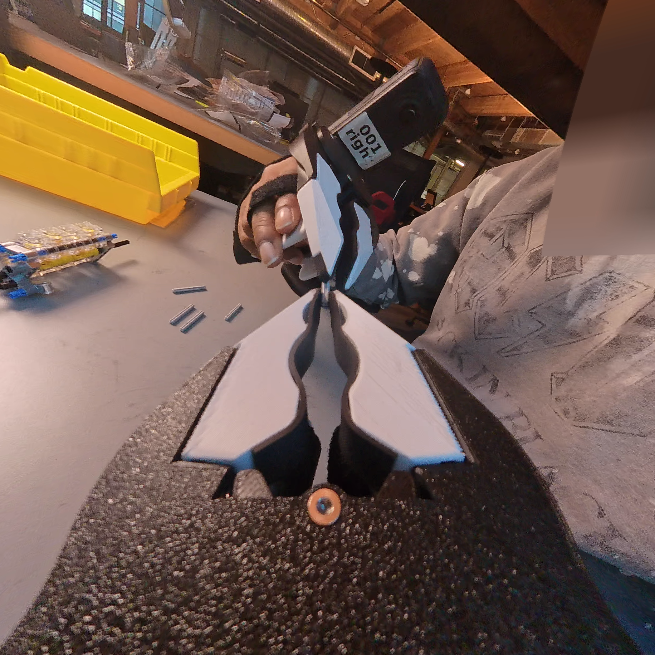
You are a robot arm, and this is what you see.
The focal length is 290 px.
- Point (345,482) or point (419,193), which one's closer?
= point (345,482)
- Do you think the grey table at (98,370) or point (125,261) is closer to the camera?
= grey table at (98,370)
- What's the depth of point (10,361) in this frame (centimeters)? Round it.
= 19
